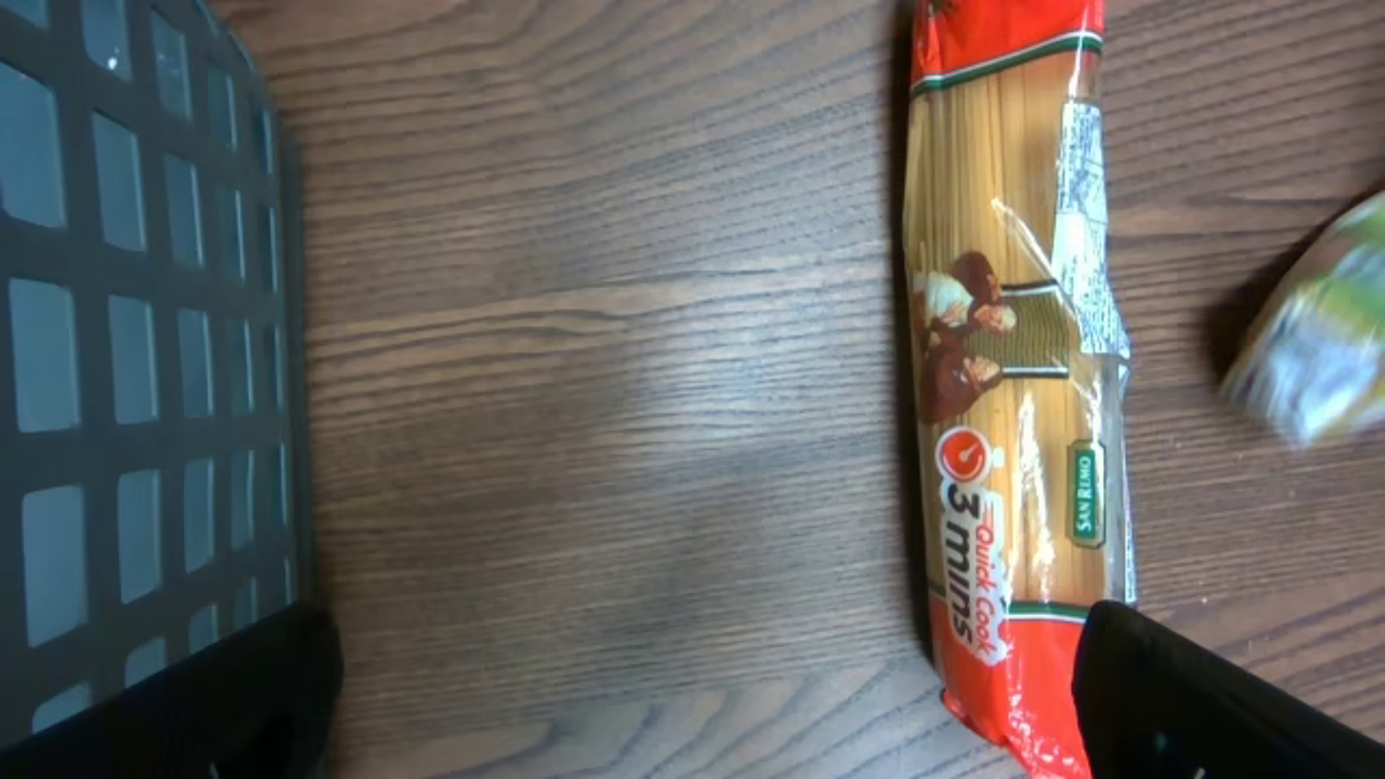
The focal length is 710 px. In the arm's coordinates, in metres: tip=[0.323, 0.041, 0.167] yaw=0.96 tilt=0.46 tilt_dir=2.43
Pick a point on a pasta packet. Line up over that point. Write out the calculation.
Pasta packet: at (1022, 345)
Spot straight below the gripper: (669, 482)
Offset right in the picture ≈ 0.111 m
Offset up in the picture ≈ 0.049 m
Picture right, in the arm's axes = (cos(yaw), sin(yaw)) = (cos(0.96), sin(0.96)) = (0.574, 0.819)
Picture up, in the arm's axes = (-sin(yaw), cos(yaw)) = (-0.819, 0.574)
Move = offset right × picture right + offset up × picture up = 0.111 × (0.574, 0.819) + 0.049 × (-0.819, 0.574) = (0.024, 0.119) m
Target = tip + move = (0.323, 0.041) + (0.024, 0.119) = (0.347, 0.160) m
Length of the move = √(0.024² + 0.119²) = 0.121 m
Lined up before the move (within 0.02 m)? 0.121 ≥ 0.02, so no
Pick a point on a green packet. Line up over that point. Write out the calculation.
Green packet: at (1306, 379)
Spot straight below the gripper: (669, 482)
Offset right in the picture ≈ 0.217 m
Offset up in the picture ≈ 0.040 m
Picture right, in the arm's axes = (cos(yaw), sin(yaw)) = (cos(0.96), sin(0.96)) = (0.574, 0.819)
Picture up, in the arm's axes = (-sin(yaw), cos(yaw)) = (-0.819, 0.574)
Move = offset right × picture right + offset up × picture up = 0.217 × (0.574, 0.819) + 0.040 × (-0.819, 0.574) = (0.092, 0.201) m
Target = tip + move = (0.323, 0.041) + (0.092, 0.201) = (0.415, 0.242) m
Length of the move = √(0.092² + 0.201²) = 0.221 m
Lined up before the move (within 0.02 m)? 0.221 ≥ 0.02, so no
